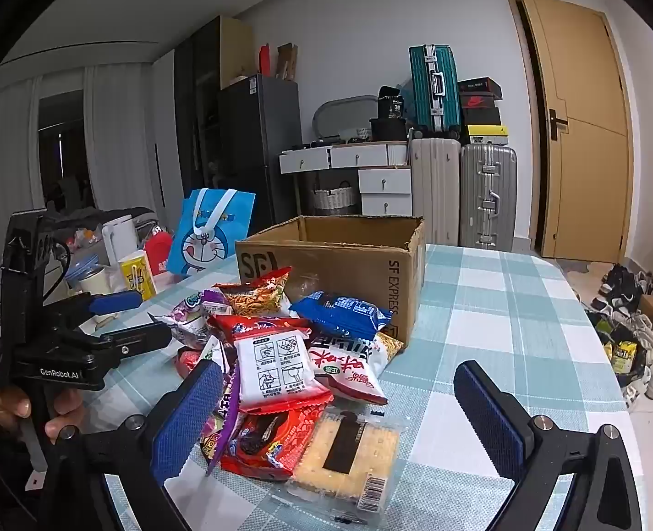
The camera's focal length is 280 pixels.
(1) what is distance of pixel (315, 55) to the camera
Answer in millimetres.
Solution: 2404 millimeters
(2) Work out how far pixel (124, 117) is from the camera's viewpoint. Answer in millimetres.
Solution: 2664 millimeters
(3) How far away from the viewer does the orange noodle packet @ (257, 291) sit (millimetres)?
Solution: 296 millimeters
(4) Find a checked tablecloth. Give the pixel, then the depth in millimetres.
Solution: (509, 316), 324 millimeters
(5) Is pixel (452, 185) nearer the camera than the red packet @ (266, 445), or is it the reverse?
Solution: The red packet @ (266, 445)
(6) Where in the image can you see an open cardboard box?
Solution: (353, 252)
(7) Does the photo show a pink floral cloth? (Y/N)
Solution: N
